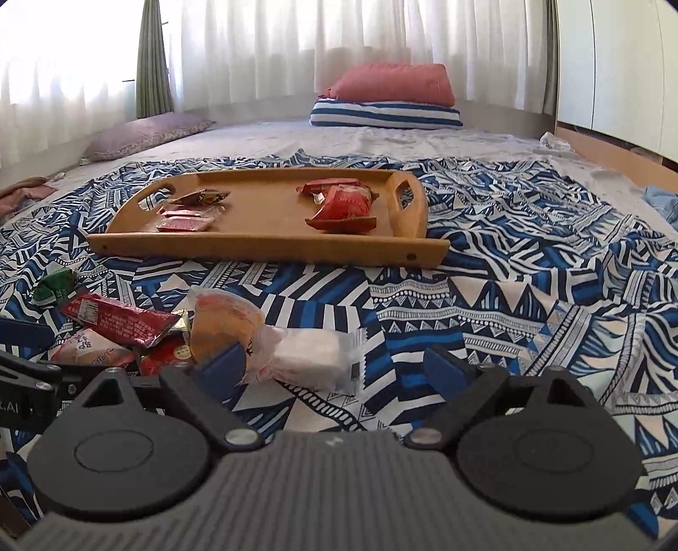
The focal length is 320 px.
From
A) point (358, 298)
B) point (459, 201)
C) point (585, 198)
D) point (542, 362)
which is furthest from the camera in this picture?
point (585, 198)

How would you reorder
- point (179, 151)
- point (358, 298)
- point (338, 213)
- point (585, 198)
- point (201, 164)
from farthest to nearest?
point (179, 151) > point (201, 164) > point (585, 198) > point (338, 213) > point (358, 298)

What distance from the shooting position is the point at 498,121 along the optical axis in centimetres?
140.6

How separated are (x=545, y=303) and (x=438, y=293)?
0.08 meters

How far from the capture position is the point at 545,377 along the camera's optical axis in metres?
0.07

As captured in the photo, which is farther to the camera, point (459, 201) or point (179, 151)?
point (179, 151)

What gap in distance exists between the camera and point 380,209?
1.202 ft

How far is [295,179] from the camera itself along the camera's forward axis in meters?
0.47

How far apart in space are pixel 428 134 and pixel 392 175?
713 millimetres

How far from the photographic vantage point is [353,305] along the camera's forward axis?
218 mm

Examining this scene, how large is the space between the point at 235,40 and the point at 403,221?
1.74m

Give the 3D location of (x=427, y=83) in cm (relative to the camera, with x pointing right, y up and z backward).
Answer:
(39.0, 79.6, -114.0)

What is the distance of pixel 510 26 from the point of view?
43.59 inches

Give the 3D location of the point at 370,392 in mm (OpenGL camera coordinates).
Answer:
(17, -60, -148)

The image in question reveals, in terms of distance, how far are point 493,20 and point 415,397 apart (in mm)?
1865

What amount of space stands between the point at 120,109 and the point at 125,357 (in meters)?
1.81

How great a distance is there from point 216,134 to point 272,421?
1383 mm

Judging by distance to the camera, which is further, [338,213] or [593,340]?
[338,213]

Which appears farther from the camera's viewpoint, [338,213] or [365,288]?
[338,213]

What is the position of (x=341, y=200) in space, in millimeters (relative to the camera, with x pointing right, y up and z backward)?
(5, 66, -293)

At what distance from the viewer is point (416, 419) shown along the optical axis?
0.431 ft

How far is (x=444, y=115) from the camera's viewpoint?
1166 millimetres

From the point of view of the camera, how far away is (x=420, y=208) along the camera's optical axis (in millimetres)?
290
